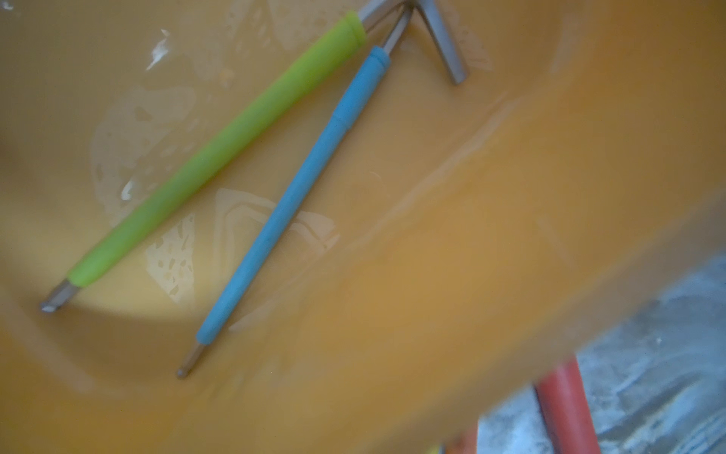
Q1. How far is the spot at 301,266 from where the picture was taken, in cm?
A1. 9.0

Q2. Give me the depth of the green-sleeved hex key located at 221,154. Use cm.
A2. 8.1

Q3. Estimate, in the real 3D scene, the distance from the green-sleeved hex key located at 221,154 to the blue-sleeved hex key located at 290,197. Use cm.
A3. 2.5

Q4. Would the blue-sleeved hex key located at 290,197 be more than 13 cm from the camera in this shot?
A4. no

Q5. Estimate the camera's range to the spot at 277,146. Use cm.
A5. 8.5

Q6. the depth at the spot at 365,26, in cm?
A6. 7.8

